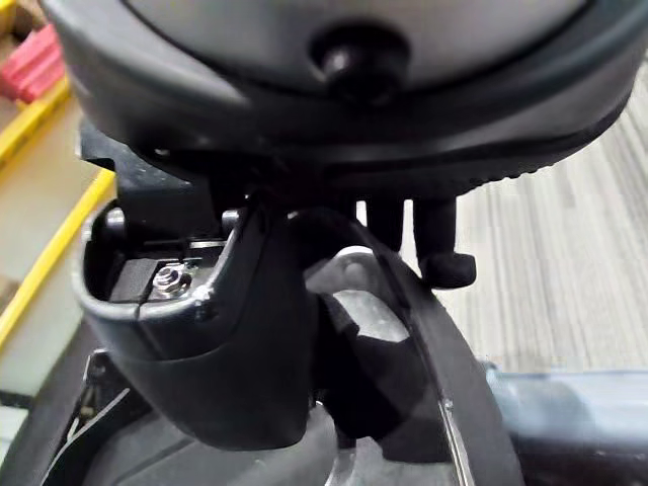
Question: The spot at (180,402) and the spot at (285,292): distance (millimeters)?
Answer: 33 mm

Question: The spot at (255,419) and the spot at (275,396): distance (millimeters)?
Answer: 7 mm

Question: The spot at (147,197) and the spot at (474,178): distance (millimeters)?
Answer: 74 mm

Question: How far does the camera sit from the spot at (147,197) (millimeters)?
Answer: 66 mm

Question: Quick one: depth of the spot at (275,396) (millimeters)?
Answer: 77 mm

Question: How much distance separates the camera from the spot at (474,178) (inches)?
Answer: 2.9 in

